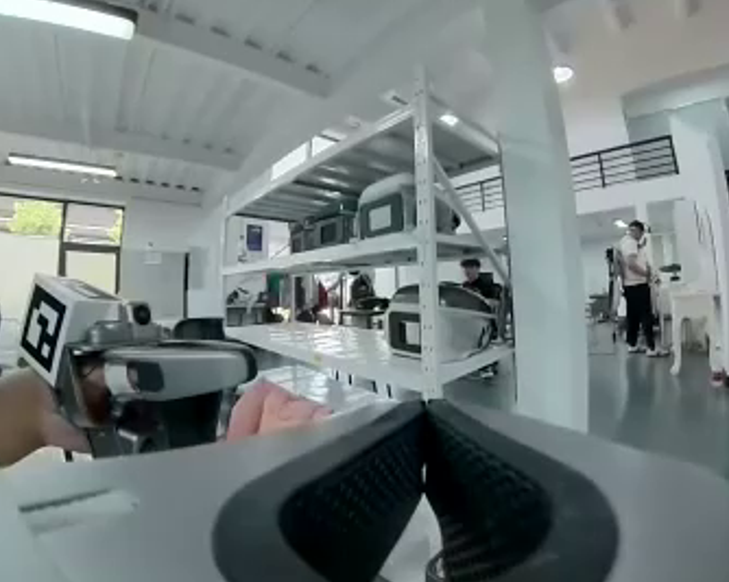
- deeper object, pixel (219, 125) vs pixel (627, 81): pixel (627, 81)
- true distance pixel (540, 225) to pixel (662, 408): 1.98 m
- pixel (311, 256)-pixel (540, 225) closer to camera: pixel (540, 225)
- pixel (662, 408) depth value: 1.77 m
- measured depth of pixel (579, 417): 1.09 m
- estimated depth of pixel (538, 415): 1.13 m
